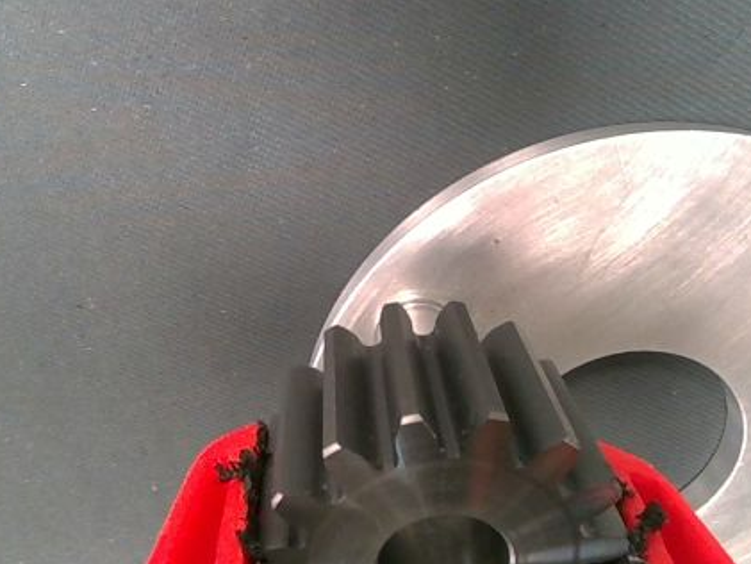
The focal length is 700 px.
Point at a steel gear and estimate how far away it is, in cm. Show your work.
Location: (445, 491)
Edges: (268, 493), (619, 493)
Apparent size = 619 - 268 = 351 px
True size ≈ 3.8 cm
Distance = focal length × true size / apparent size = 700 × 3.8 / 351 = 7.6 cm
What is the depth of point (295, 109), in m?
0.119
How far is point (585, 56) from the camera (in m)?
0.117
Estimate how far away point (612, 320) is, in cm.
12.7
